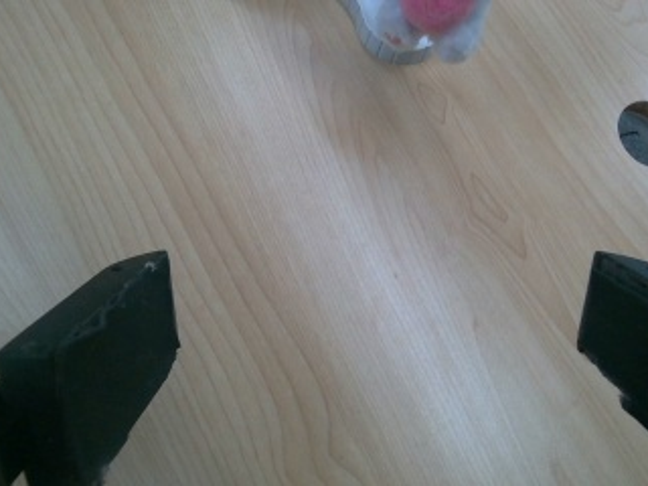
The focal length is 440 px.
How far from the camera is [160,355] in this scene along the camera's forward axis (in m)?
0.086

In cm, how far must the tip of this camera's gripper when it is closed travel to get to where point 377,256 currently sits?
14.9

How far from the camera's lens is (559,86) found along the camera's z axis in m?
0.295

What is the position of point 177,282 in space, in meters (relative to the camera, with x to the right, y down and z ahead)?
(-0.081, 0.022, 0.247)

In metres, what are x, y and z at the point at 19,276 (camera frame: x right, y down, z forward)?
(-0.164, 0.018, 0.240)

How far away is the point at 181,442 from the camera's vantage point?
0.231m

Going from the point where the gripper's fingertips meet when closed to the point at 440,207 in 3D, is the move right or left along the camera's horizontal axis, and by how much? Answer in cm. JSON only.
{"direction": "right", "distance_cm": 6.0}

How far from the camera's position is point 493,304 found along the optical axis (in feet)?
0.854

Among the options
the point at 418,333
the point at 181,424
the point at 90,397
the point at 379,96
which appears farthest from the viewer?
the point at 379,96

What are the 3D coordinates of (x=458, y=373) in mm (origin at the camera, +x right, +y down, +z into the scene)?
(78, 75, 250)

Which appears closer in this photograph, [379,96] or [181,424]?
[181,424]

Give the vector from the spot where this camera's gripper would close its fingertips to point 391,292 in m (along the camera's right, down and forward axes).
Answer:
(0.027, 0.023, 0.144)

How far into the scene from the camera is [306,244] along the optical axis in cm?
25.8

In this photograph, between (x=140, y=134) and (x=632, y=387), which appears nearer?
(x=632, y=387)

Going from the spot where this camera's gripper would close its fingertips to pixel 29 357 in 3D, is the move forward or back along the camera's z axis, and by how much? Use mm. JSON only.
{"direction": "back", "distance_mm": 54}

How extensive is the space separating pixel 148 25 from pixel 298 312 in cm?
20.1

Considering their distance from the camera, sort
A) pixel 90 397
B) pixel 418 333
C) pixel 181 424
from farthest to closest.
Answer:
pixel 418 333 > pixel 181 424 > pixel 90 397

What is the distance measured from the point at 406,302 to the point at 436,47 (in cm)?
13.7

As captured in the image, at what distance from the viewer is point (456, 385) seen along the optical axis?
0.817 feet

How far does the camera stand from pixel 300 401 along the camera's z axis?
0.240 metres

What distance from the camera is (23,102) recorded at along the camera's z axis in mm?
259

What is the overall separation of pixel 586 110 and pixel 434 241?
0.482ft

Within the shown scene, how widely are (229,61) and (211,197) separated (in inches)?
3.50

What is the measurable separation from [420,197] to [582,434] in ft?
0.550

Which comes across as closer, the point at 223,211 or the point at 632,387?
the point at 632,387

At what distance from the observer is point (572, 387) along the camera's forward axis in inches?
10.03

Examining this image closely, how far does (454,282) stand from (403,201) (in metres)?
0.057
